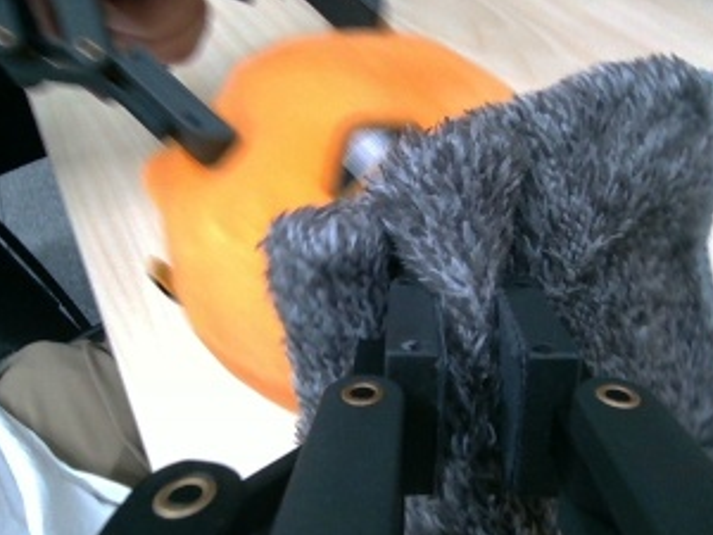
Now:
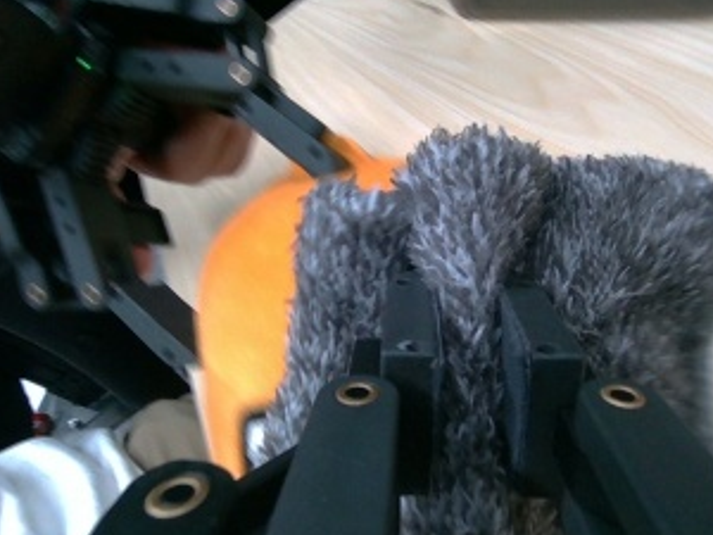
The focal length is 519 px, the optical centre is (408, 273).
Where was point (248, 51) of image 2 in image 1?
out of view
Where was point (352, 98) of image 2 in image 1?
[282, 22]
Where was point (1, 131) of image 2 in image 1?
out of view
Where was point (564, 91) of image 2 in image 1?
[503, 37]
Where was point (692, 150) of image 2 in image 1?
hidden
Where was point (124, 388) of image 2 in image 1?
out of view
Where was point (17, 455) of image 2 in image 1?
out of view
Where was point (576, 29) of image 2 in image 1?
out of view
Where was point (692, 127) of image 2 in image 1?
hidden
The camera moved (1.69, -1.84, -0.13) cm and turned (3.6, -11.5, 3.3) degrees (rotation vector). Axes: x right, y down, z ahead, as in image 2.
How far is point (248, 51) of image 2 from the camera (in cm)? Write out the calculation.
Same point in image 1: out of view, so can't triangulate
Estimated depth ≈ 16.1 cm
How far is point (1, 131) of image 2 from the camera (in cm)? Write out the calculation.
Same point in image 1: out of view, so can't triangulate
Estimated depth ≈ 16.6 cm
